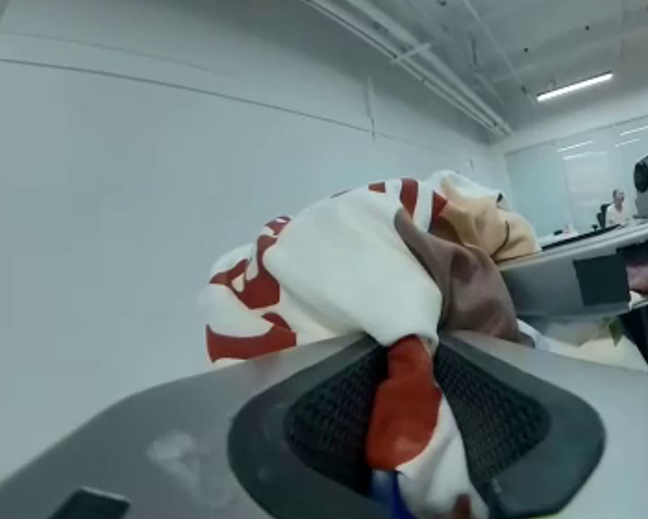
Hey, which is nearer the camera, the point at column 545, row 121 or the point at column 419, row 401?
the point at column 419, row 401
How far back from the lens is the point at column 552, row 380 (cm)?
6.0 centimeters
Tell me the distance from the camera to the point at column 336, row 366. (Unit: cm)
9.0 centimeters
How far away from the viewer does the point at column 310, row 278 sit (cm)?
11.5 centimeters
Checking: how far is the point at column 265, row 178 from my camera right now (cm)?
159.6 centimeters
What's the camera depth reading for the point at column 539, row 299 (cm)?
10.8 centimeters
